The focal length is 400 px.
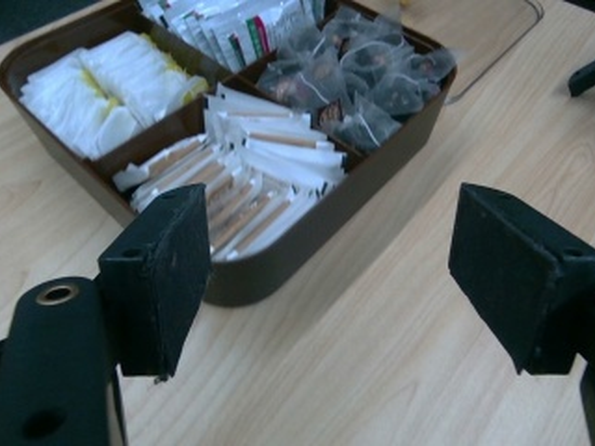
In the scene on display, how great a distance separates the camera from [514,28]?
43.1 cm

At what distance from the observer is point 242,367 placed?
0.768 feet

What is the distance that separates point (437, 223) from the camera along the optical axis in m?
0.291

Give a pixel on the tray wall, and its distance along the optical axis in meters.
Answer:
(281, 270), 0.240 meters

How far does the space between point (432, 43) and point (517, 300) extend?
281 mm

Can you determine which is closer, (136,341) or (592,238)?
(136,341)

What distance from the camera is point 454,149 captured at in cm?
33.1

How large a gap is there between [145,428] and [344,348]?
0.387ft

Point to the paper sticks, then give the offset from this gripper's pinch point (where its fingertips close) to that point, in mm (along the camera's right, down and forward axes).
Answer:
(253,175), offset (-38, -35, 134)

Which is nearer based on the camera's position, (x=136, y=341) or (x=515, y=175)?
(x=136, y=341)

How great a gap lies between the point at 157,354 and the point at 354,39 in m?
0.293

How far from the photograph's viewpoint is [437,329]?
0.248 m

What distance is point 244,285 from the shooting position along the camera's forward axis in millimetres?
227

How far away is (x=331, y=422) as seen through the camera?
22.0 centimetres

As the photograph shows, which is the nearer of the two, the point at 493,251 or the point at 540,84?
the point at 493,251

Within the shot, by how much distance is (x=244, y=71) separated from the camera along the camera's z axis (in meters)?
0.301

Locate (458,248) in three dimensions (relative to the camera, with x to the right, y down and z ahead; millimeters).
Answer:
(43, 7, 106)

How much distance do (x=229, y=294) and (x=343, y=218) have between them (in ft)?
0.305

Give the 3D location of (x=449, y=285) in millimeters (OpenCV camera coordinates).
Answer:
(100, 41, 265)
